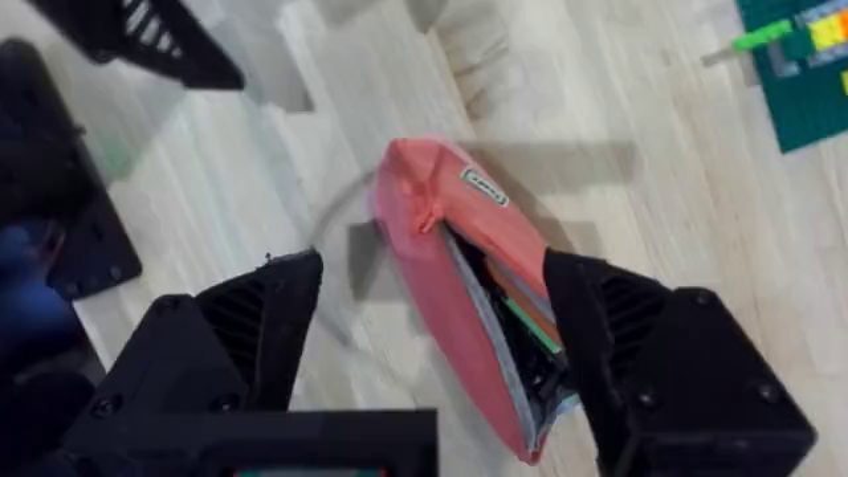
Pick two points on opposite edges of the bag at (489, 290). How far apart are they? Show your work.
True size ≈ 22.2 cm
Edge pixels: (398, 139), (562, 411)
Apparent size = √((562 - 398)² + (411 - 139)²) = 318 px
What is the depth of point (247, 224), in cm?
38.3
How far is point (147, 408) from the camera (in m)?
0.10
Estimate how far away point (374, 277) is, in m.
0.38
